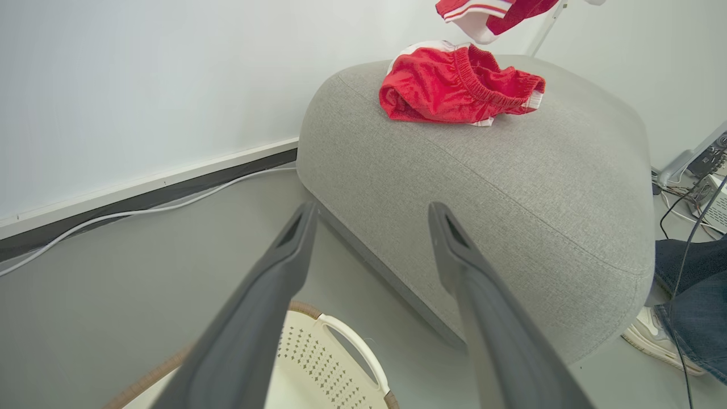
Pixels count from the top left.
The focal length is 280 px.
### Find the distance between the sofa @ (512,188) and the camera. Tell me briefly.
Roughly 31.0 centimetres from the viewpoint.

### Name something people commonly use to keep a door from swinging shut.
A doorstop

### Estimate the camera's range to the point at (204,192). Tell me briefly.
The point at (204,192) sits about 53.9 centimetres away.

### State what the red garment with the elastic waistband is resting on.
It is resting on the grey upholstered seat.

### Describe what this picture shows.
A gripper's two grey fingers point toward a grey upholstered seat with red clothing on it, with a white perforated basket on the floor below.

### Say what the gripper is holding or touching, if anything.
The gripper is not holding anything; its fingers are open and empty.

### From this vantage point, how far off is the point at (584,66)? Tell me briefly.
Its depth is about 123.8 centimetres.

